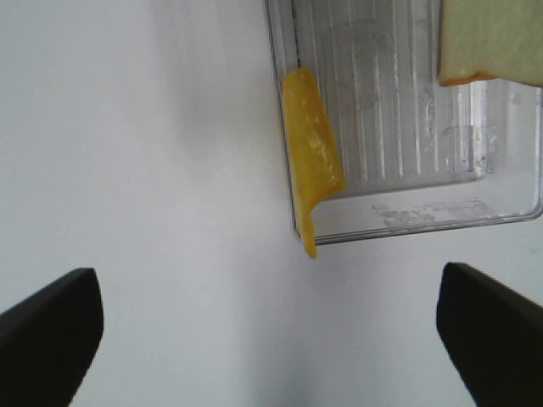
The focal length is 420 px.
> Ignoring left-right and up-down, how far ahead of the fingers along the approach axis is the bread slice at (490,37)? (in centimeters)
approximately 10.9 cm
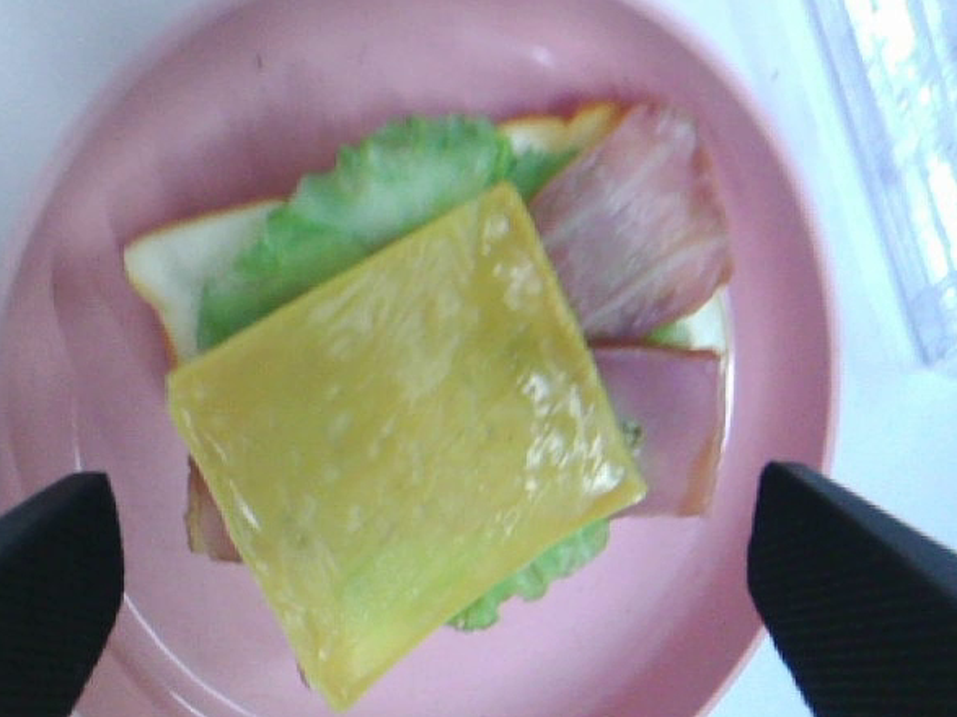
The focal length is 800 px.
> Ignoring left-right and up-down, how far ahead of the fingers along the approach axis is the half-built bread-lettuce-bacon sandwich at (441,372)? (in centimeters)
approximately 5.2 cm
